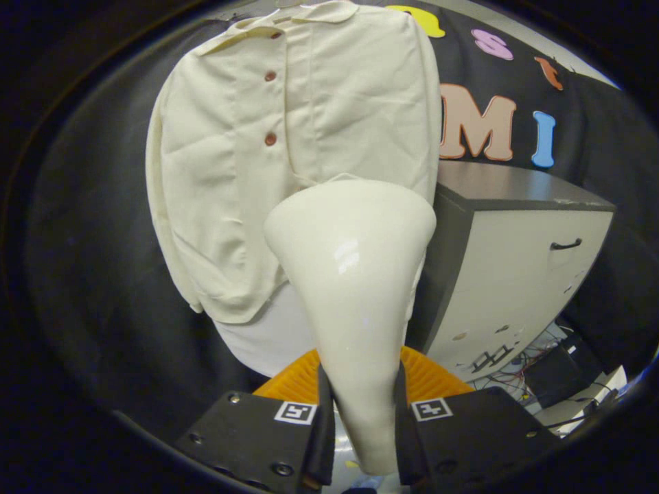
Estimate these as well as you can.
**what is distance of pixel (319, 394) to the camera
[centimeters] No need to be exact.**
8 cm

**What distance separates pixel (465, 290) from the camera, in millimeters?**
276 mm

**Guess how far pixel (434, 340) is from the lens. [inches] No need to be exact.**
14 in

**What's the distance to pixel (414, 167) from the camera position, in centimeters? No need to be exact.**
21 cm

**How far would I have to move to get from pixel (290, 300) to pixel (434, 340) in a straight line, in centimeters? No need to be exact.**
29 cm

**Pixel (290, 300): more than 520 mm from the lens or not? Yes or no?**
No

